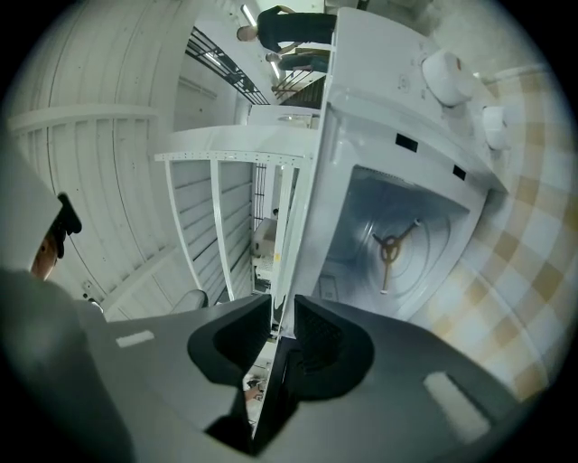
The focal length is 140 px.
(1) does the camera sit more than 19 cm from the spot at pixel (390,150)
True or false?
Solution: False.
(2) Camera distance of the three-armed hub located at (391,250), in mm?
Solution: Approximately 260 mm.
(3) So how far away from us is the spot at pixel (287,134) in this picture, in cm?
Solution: About 88.8 cm from the camera.
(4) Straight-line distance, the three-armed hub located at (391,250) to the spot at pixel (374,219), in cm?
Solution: approx 11.8 cm
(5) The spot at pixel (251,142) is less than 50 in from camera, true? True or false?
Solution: True.
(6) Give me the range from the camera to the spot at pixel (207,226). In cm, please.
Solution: Roughly 132.4 cm.
